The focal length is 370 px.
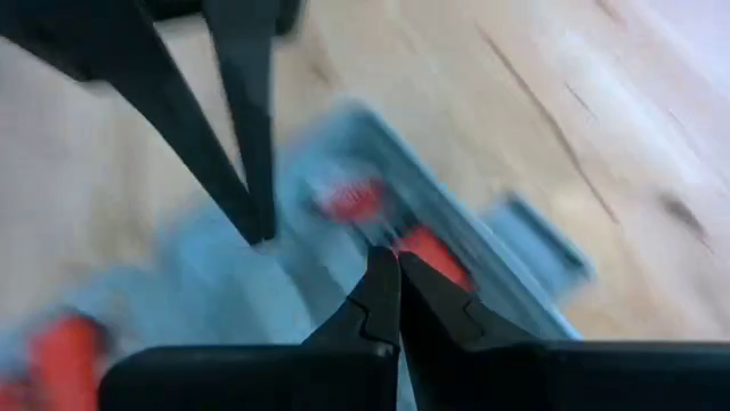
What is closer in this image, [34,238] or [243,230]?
[243,230]

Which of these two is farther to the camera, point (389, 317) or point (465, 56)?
point (465, 56)

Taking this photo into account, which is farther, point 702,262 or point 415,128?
point 415,128

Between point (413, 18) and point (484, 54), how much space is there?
0.053m

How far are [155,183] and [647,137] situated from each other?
26.1 cm

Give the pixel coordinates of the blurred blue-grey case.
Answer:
[228, 284]

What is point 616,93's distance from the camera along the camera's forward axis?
0.186m

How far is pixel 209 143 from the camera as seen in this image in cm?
10.2

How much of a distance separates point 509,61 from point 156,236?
218 mm

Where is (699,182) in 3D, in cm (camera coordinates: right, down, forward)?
(14.7, -1.1, 16.1)

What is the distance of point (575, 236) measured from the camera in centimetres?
16.2

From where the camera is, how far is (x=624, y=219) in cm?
16.1

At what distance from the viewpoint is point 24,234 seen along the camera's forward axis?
21.7cm

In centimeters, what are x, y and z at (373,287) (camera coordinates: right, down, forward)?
(0.2, 1.7, 8.0)

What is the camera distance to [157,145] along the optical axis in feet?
0.744

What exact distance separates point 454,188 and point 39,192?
25.2 cm

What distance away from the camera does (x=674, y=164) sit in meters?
0.166

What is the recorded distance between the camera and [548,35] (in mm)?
208
